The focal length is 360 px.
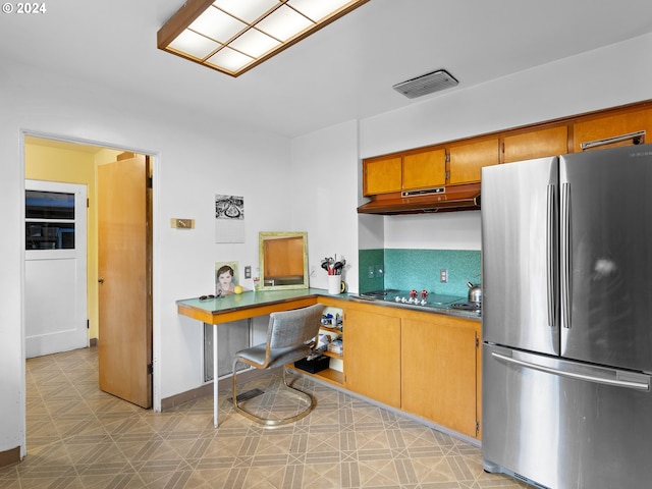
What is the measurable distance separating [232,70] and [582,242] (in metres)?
2.37

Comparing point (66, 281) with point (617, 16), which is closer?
point (617, 16)

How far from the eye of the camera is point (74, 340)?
4730mm

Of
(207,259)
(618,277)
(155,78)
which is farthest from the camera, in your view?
(207,259)

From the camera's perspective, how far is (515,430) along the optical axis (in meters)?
2.09

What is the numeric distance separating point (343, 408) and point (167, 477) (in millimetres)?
1449

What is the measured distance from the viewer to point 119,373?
3287 millimetres

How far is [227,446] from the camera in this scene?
2537mm

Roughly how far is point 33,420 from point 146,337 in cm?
102

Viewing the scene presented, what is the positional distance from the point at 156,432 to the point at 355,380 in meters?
1.64

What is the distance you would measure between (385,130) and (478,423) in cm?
254

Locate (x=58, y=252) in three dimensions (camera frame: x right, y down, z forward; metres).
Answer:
(-3.46, 0.10, 4.66)

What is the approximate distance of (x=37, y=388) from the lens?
348cm

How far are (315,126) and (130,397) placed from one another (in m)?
3.12

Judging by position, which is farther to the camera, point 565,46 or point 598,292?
point 565,46

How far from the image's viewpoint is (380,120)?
3.47 m

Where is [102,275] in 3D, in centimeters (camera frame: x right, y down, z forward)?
(-219, 30, 353)

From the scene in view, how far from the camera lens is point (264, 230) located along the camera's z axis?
3.93m

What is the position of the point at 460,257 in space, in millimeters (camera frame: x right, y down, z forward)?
(1204, 114, 3219)

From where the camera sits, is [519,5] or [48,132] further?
[48,132]

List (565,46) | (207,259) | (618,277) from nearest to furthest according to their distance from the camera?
(618,277) → (565,46) → (207,259)

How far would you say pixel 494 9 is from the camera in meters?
1.87

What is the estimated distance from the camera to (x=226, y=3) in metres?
1.76
